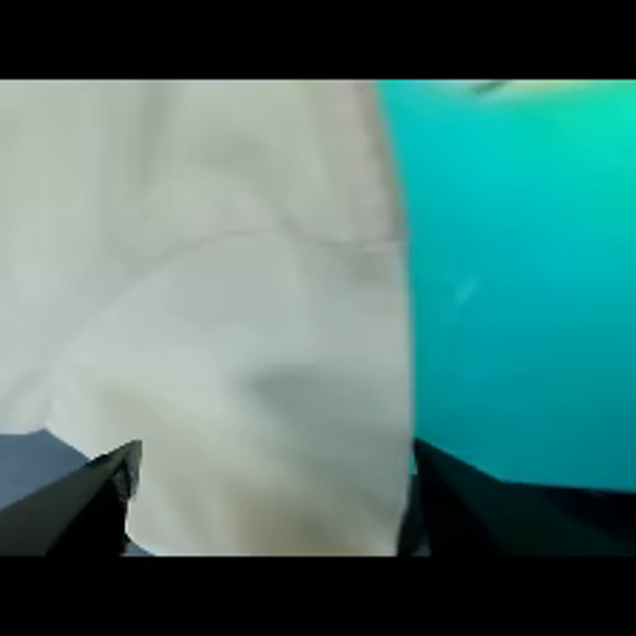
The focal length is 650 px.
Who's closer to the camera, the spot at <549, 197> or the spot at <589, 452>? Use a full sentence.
Of the spot at <549, 197> and the spot at <589, 452>, the shallower in depth is the spot at <549, 197>.
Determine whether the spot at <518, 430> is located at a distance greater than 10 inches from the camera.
no
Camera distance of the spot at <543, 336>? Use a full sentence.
From the lens, the spot at <543, 336> is about 5.6 inches away.
